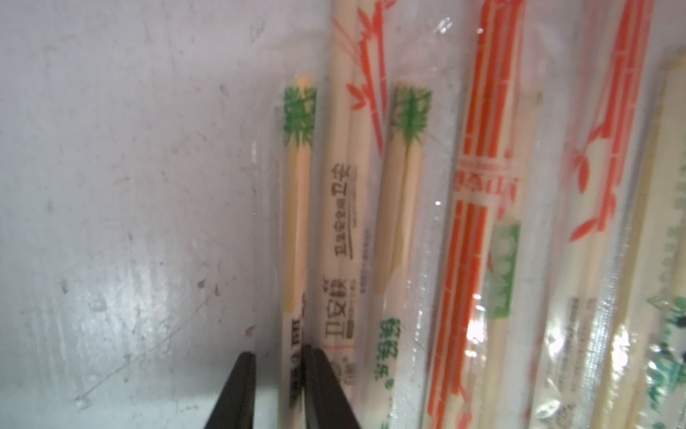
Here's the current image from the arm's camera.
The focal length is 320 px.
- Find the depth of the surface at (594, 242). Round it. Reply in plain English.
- 11 cm.
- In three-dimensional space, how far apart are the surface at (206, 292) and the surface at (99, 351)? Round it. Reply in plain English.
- Best guess: 3 cm.
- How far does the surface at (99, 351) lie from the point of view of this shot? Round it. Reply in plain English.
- 8 cm from the camera.
